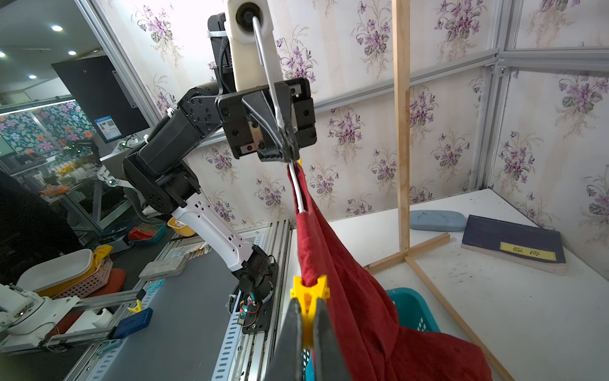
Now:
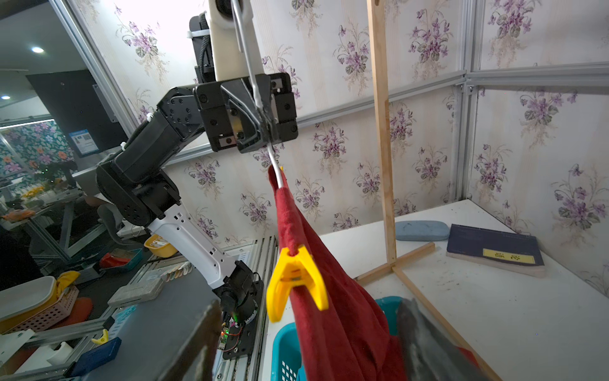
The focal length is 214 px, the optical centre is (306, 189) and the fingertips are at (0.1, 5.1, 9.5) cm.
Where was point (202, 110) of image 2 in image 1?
[224, 122]
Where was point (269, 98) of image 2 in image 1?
[290, 111]
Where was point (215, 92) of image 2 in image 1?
[237, 104]
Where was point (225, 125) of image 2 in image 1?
[246, 135]
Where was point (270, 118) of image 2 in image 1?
[291, 137]
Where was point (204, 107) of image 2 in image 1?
[226, 120]
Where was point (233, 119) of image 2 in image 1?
[254, 130]
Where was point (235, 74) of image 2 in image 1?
[254, 82]
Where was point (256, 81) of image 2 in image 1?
[277, 98]
